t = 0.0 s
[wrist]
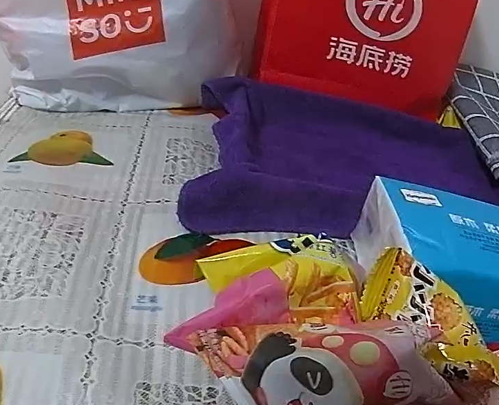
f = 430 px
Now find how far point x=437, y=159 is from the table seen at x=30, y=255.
~42.1 centimetres
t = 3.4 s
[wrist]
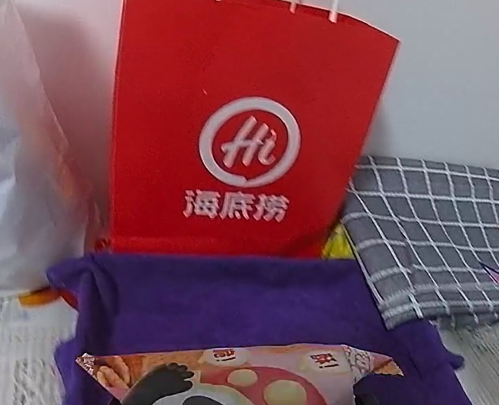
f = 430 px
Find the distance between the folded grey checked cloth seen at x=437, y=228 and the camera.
~51.1 centimetres
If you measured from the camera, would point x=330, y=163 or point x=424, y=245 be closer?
point x=330, y=163
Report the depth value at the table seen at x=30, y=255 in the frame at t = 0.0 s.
~23.5 centimetres
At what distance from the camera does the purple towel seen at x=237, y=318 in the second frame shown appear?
~38.6 centimetres
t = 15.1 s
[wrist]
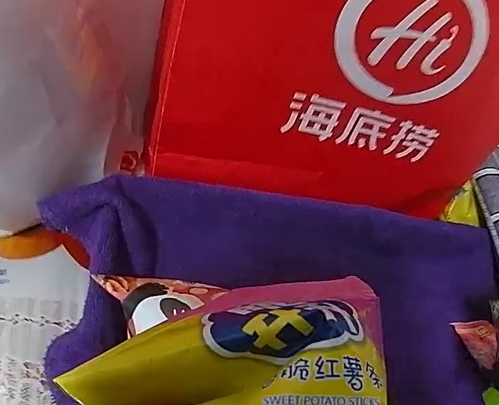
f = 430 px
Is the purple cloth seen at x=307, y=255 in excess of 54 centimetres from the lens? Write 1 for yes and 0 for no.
0
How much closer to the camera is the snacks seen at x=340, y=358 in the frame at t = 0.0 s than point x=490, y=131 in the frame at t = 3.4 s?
44.3 centimetres
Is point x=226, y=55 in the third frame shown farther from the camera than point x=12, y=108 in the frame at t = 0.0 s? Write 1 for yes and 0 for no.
0
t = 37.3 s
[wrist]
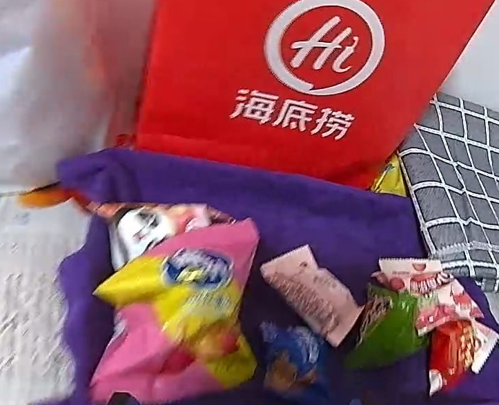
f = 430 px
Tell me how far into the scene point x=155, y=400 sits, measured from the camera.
~20.9 centimetres
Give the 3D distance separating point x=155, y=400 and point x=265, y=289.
~11.6 centimetres
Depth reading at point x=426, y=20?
~27.0 centimetres
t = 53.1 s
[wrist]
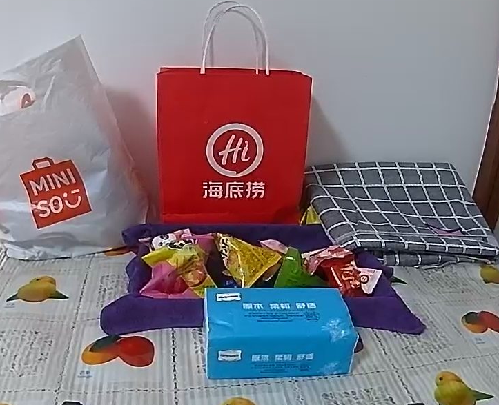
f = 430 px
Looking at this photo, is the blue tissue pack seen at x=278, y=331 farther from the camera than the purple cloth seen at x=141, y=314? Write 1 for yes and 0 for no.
0
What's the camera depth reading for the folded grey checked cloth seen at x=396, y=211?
~72.2 centimetres
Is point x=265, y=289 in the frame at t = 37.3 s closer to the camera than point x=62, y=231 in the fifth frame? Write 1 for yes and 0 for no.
1
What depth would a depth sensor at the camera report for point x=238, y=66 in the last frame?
~69.2 centimetres
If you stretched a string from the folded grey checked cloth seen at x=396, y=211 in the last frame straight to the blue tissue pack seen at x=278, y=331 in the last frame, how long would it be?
~41.5 centimetres
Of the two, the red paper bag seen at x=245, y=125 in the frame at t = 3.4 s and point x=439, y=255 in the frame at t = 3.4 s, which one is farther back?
point x=439, y=255 in the frame at t = 3.4 s
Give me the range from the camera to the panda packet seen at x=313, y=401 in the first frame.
~12.4 centimetres
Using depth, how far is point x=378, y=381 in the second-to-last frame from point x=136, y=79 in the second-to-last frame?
~34.5 centimetres
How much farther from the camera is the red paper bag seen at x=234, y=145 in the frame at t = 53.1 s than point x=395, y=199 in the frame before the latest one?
24.1 centimetres
